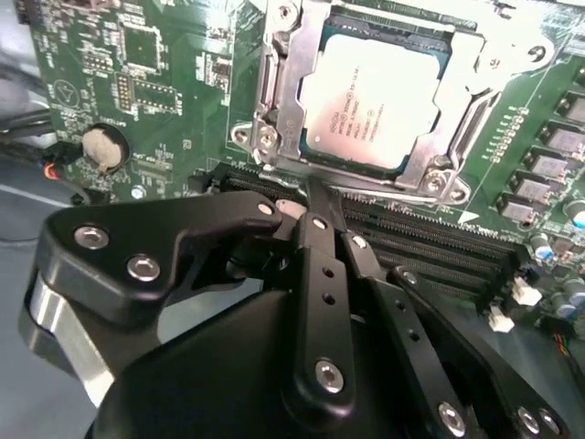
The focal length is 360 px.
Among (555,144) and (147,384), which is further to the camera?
(555,144)

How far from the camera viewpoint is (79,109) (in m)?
0.170

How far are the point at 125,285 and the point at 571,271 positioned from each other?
184mm

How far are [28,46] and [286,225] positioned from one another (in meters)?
0.158

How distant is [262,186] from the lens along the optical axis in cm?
16.5

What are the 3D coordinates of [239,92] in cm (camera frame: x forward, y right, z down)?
(14.8, -2.1, -5.1)

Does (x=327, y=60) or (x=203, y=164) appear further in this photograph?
(x=203, y=164)

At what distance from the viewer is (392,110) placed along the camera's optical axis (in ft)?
0.428

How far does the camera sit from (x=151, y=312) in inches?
2.78

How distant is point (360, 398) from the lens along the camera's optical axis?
0.233ft

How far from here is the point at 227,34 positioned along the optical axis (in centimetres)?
13.5

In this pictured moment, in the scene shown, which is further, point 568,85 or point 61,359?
point 568,85

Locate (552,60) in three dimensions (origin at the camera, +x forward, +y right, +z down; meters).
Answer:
(0.117, 0.086, -0.051)

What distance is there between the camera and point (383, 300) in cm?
9.7

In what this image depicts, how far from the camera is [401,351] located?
0.080m

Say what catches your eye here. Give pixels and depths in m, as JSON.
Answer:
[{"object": "cpu", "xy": [370, 100], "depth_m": 0.130}, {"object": "coin battery", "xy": [101, 145], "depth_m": 0.172}]

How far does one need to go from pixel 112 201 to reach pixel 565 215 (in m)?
0.219

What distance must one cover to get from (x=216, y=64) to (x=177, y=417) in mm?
127
